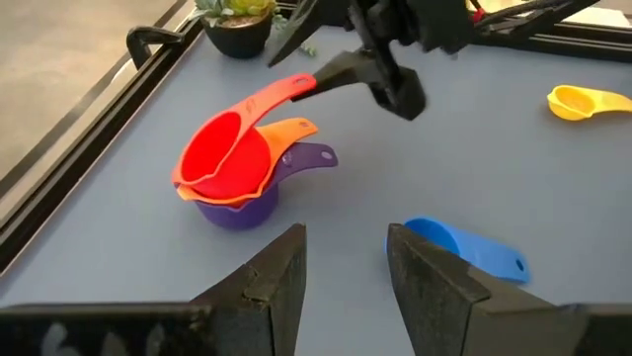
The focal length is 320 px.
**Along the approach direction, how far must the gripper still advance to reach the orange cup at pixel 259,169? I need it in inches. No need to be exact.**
The approach depth from the fingertips to the orange cup at pixel 259,169 is about 7 in.

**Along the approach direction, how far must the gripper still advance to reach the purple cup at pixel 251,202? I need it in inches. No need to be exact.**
The approach depth from the fingertips to the purple cup at pixel 251,202 is about 7 in.

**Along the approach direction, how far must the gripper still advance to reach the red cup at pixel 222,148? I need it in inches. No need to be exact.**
The approach depth from the fingertips to the red cup at pixel 222,148 is about 7 in.

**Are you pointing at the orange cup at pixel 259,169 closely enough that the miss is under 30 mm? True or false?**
False.

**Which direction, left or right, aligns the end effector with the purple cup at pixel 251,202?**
The lateral correction needed for the purple cup at pixel 251,202 is to the left.

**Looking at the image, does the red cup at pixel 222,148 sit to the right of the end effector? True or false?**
False.

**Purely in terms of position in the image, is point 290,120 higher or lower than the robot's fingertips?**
In the image, point 290,120 appears higher than the robot's fingertips.

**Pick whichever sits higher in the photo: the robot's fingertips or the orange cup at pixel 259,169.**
In the photo, the orange cup at pixel 259,169 appears higher than the robot's fingertips.

